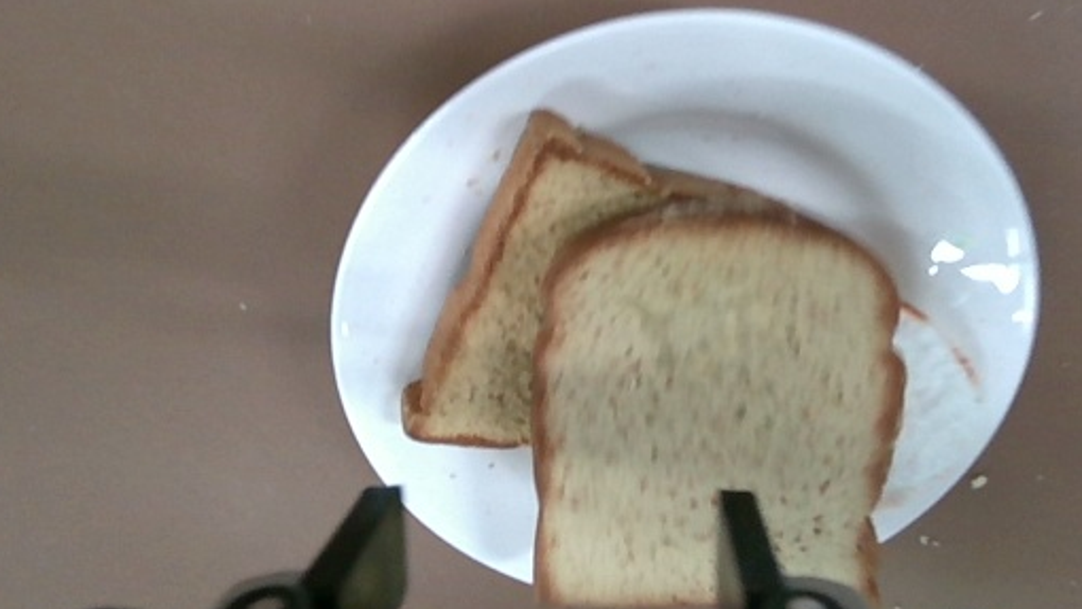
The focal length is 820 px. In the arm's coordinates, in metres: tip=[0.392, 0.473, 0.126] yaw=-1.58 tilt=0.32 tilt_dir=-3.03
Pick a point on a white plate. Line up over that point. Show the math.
White plate: at (786, 71)
Going straight down, the gripper lands at: (568, 333)
Error right in the image ≈ 0.062 m
Error up in the image ≈ 0.068 m
Image right, in the arm's axes = (cos(yaw), sin(yaw)) = (cos(-1.58), sin(-1.58)) = (-0.009, -1.000)
Image up, in the arm's axes = (-sin(yaw), cos(yaw)) = (1.000, -0.009)
Move = error right × image right + error up × image up = 0.062 × (-0.009, -1.000) + 0.068 × (1.000, -0.009) = (0.067, -0.063) m
Target = tip + move = (0.392, 0.473) + (0.067, -0.063) = (0.459, 0.410) m
Length of the move = √(0.067² + (-0.063)²) = 0.092 m
Lined up before moving (within 0.02 m)? 0.092 ≥ 0.02, so no
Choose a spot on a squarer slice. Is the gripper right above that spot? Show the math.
Squarer slice: at (493, 325)
Going straight down, the gripper lands at: (568, 333)
Error right in the image ≈ -0.023 m
Error up in the image ≈ -0.006 m
Image right, in the arm's axes = (cos(yaw), sin(yaw)) = (cos(-1.58), sin(-1.58)) = (-0.009, -1.000)
Image up, in the arm's axes = (-sin(yaw), cos(yaw)) = (1.000, -0.009)
Move = error right × image right + error up × image up = -0.023 × (-0.009, -1.000) + (-0.006) × (1.000, -0.009) = (-0.006, 0.023) m
Target = tip + move = (0.392, 0.473) + (-0.006, 0.023) = (0.386, 0.496) m
Length of the move = √((-0.006)² + 0.023²) = 0.024 m
Lined up (within 0.02 m)? 0.024 ≥ 0.02, so no
